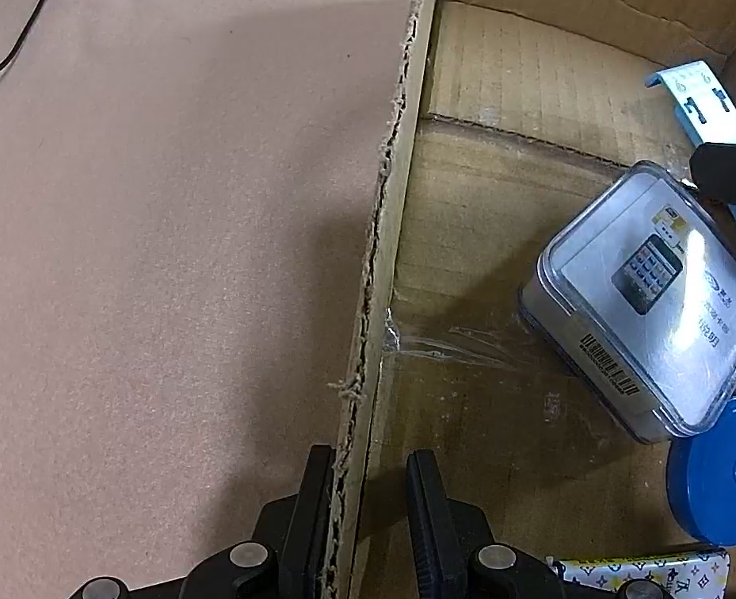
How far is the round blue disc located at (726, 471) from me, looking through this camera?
Approx. 11.5 cm
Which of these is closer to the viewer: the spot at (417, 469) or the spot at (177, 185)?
The spot at (417, 469)
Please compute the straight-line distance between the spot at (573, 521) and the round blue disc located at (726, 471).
Approx. 5.4 cm
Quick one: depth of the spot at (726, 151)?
Approx. 11.2 cm
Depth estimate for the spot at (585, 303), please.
Approx. 11.9 cm
